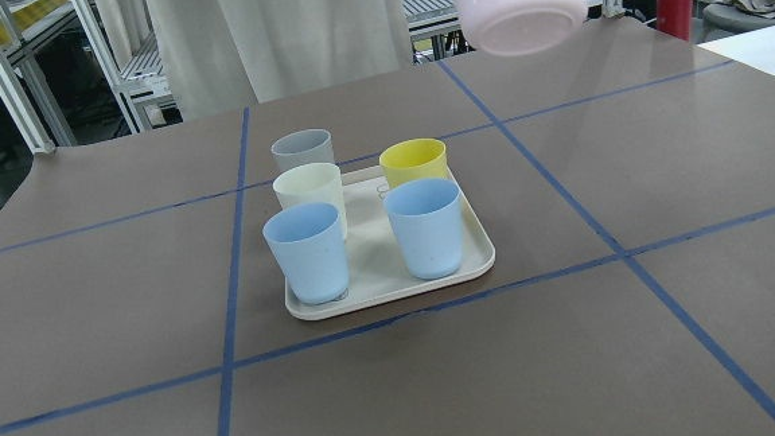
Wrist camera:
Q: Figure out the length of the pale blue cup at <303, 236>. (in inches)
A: Approx. 4 in.
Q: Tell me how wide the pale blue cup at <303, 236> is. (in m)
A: Approx. 0.07 m.
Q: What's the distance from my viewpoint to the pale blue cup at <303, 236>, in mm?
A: Approx. 640 mm.
